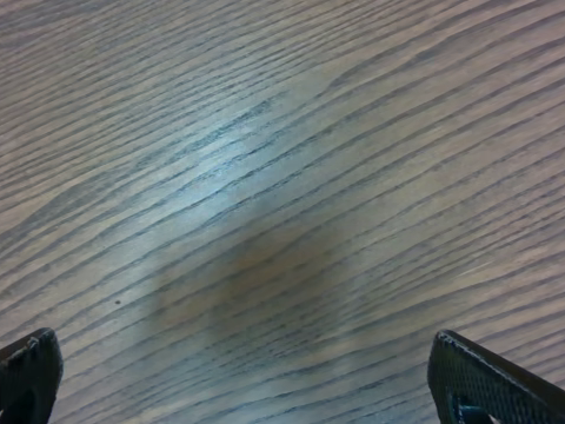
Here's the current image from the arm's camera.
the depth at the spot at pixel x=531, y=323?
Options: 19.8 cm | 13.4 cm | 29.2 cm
19.8 cm
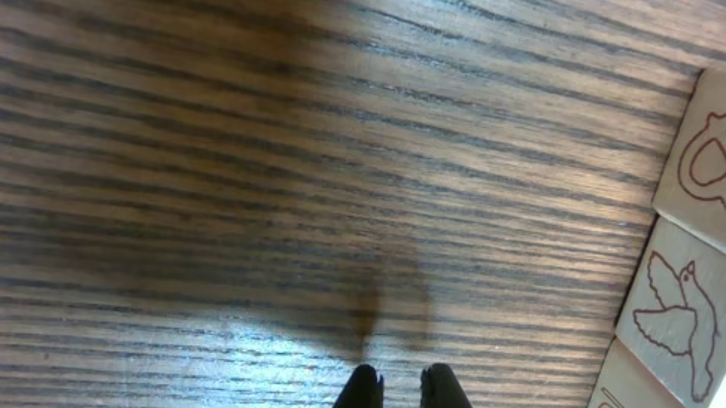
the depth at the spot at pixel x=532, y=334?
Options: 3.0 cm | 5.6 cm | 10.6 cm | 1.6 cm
10.6 cm
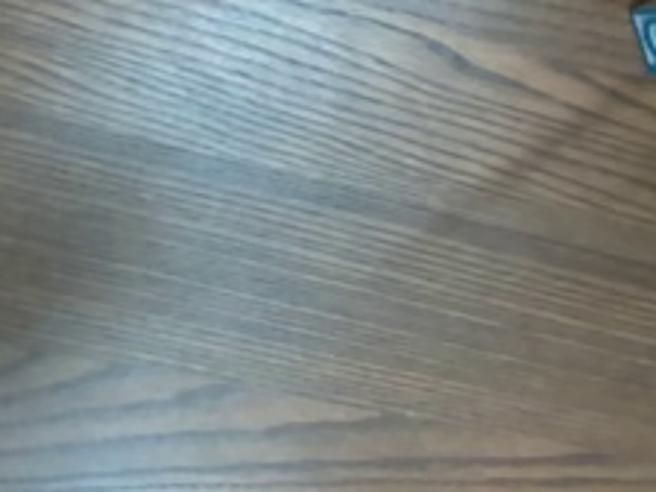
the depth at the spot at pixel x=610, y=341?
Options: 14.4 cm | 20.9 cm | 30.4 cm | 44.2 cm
44.2 cm
